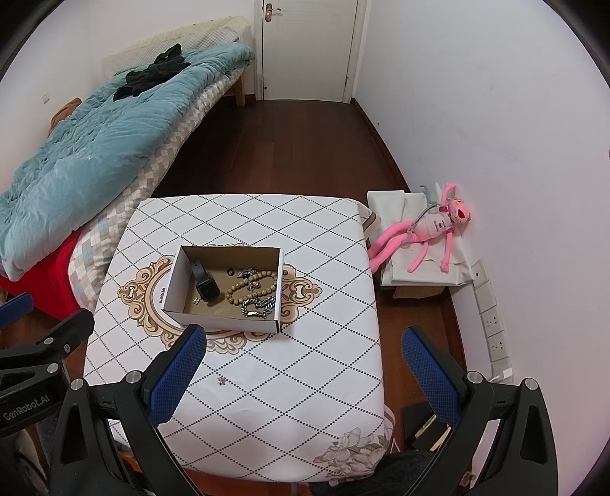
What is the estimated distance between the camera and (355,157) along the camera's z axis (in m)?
1.41

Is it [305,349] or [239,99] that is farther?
[239,99]

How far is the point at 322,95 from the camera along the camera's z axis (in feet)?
6.20

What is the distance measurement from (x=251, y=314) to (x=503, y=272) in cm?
71.7

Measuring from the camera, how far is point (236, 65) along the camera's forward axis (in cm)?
120.2

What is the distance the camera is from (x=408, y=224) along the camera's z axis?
80.9 centimetres

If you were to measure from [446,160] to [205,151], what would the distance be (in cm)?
141.4

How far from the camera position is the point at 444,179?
0.81m

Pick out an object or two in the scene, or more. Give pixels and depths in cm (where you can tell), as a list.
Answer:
- small earring (196,300): 37.9 cm
- pink plush toy (426,229): 76.4 cm
- open cardboard box (174,281): 33.4 cm
- black smartwatch (206,284): 35.1 cm
- silver chain bracelet (259,305)
- wooden bead bracelet (250,288)

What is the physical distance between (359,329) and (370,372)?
76 mm

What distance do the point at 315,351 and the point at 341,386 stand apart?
0.234 feet

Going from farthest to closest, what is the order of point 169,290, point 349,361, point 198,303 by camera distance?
1. point 198,303
2. point 349,361
3. point 169,290

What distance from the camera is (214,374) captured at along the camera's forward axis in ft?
1.04

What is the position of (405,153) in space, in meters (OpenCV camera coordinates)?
(0.566, -0.590, 1.129)

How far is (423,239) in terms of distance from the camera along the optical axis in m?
0.80

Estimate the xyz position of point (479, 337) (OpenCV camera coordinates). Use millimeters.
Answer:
(611, 271, 615)

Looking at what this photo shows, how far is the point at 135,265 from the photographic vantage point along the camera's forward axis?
0.41 meters

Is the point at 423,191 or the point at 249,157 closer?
the point at 423,191
